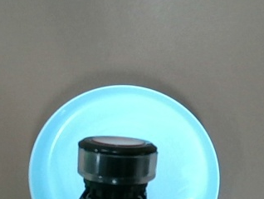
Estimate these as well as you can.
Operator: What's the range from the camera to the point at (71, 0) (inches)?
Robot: About 12.4 in
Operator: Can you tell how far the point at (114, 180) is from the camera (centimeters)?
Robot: About 12.8 cm
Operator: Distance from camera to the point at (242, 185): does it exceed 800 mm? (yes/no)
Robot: No
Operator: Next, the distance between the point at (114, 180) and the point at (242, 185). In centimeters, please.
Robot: About 23.6 cm
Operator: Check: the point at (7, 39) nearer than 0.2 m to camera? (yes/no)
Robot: No
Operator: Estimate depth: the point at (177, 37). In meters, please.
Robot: About 0.314 m
